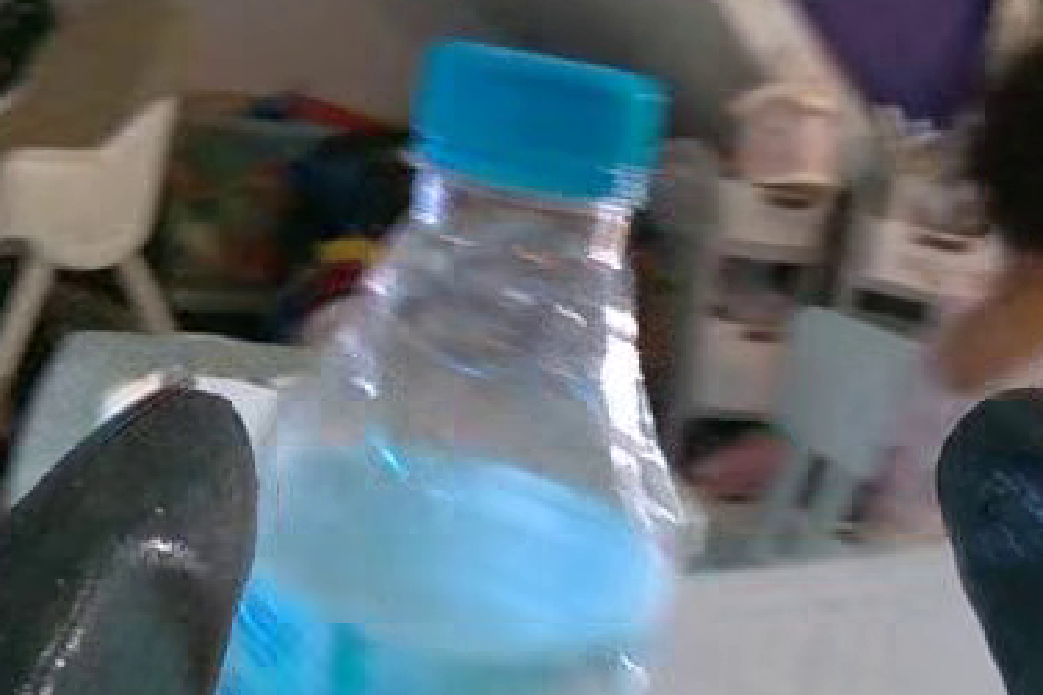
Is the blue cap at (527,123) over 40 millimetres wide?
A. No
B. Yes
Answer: A.
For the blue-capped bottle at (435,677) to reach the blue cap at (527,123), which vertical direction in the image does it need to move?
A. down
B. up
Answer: B.
